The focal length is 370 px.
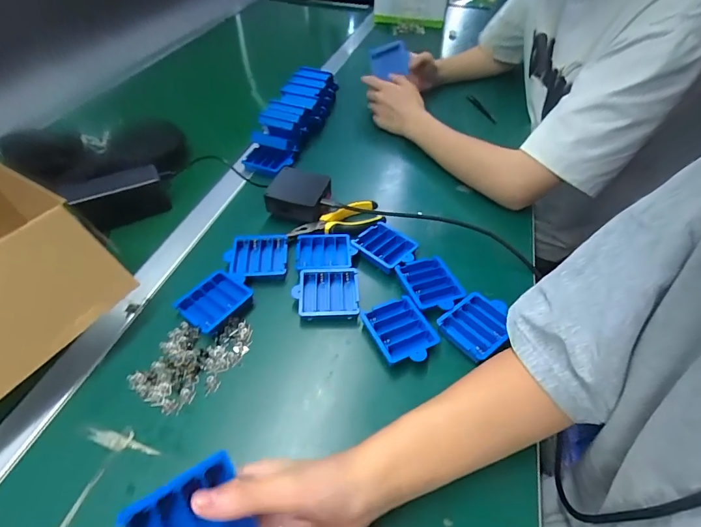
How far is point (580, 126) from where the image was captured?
1.560 feet

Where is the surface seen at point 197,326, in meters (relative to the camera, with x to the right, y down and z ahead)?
(-0.171, 0.071, 0.417)

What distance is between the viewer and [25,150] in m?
0.614

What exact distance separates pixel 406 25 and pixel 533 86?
527mm

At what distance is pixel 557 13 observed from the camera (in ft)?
2.040

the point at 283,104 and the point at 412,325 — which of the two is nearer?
the point at 412,325

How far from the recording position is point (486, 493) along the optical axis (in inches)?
12.39

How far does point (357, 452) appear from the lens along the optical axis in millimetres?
286

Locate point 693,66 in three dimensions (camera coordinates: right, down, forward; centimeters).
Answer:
(39.5, -22.7, 42.7)

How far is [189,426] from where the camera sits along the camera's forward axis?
0.355 m

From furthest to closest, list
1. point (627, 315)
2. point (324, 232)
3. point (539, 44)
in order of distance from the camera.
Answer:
point (539, 44) > point (324, 232) > point (627, 315)

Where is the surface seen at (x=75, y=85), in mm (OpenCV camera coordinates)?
(-916, -594, 1238)

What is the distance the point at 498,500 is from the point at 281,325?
274mm

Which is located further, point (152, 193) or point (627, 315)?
point (152, 193)

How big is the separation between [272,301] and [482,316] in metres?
0.250

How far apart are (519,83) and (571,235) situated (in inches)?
12.63

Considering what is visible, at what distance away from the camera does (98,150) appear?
59.6 centimetres

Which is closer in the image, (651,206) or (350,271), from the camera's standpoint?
(651,206)

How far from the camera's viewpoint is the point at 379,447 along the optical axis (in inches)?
11.36

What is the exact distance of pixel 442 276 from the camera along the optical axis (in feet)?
1.541

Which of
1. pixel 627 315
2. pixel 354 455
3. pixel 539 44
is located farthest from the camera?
pixel 539 44

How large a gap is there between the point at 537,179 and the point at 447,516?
0.435 m

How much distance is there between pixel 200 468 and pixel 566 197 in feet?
2.283
